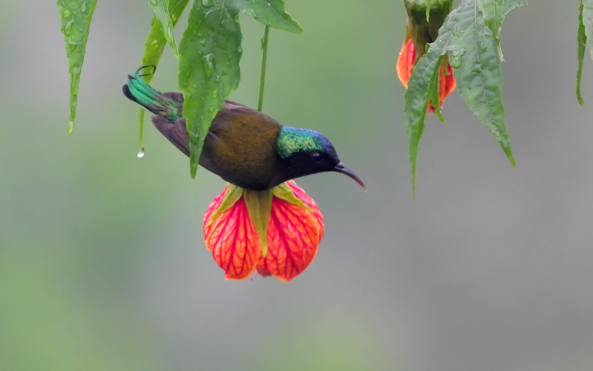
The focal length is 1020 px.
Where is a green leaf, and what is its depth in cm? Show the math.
Pixel: (419, 102)
Edges: (414, 196), (429, 49)
Apparent span = √((429 - 414)² + (196 - 49)²) = 148 px
True span ≈ 5.1 cm
Depth = focal length × true span / apparent span = 1020 × 5.1 / 148 = 35.1 cm
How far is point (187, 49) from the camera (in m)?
0.33
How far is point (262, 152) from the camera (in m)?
0.40
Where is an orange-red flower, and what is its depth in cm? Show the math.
Pixel: (276, 226)
Edges: (205, 233), (323, 229)
Apparent span = √((323 - 205)² + (233 - 229)²) = 118 px
True span ≈ 4.9 cm
Depth = focal length × true span / apparent span = 1020 × 4.9 / 118 = 42.4 cm
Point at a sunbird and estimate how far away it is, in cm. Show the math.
Pixel: (242, 141)
Edges: (124, 94), (363, 183)
Apparent span = √((363 - 124)² + (183 - 94)²) = 255 px
True span ≈ 10.2 cm
Depth = focal length × true span / apparent span = 1020 × 10.2 / 255 = 40.8 cm
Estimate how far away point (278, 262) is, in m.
0.42
